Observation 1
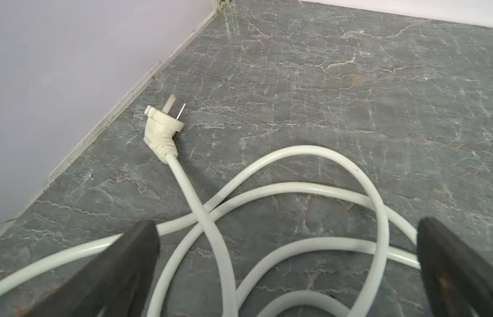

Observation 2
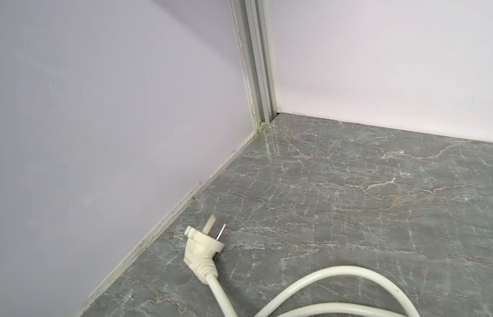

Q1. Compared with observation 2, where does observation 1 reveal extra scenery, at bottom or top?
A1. Bottom

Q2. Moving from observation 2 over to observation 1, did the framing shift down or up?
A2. Down

